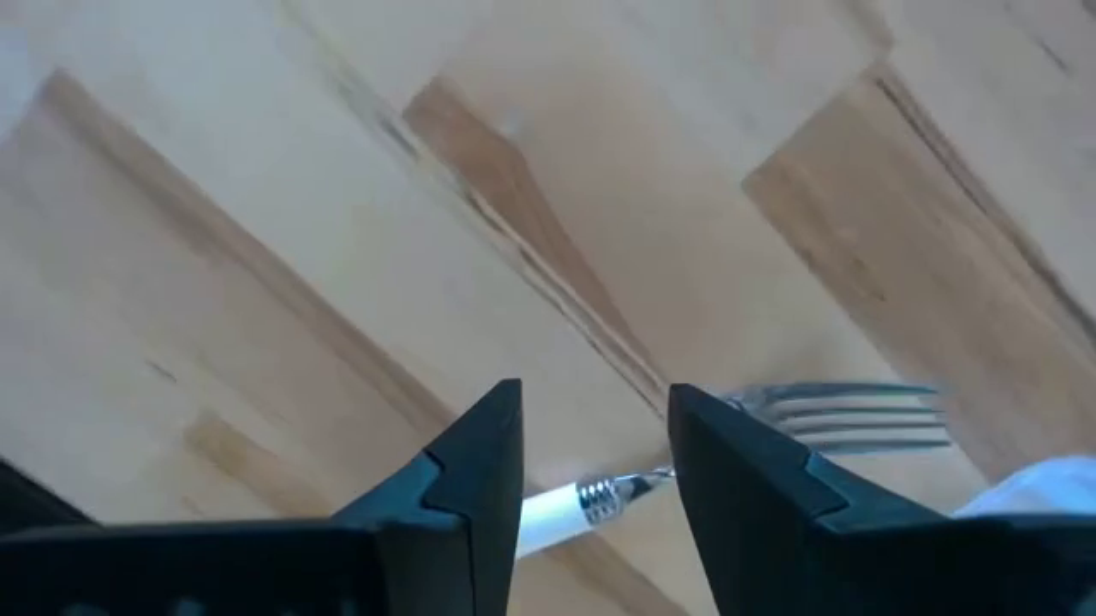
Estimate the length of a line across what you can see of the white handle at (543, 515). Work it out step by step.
True size ≈ 1.4 cm
Edges: (537, 495), (553, 543)
Apparent size = √((553 - 537)² + (543 - 495)²) = 51 px
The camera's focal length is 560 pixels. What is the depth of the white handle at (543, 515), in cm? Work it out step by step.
Depth = focal length × true size / apparent size = 560 × 1.4 / 51 = 15.4 cm
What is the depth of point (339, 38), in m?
0.11
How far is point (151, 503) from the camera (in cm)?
14.8
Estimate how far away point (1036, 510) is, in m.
0.15
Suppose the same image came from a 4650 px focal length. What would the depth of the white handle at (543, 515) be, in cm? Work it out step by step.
Depth = focal length × true size / apparent size = 4650 × 1.4 / 51 = 127.6 cm
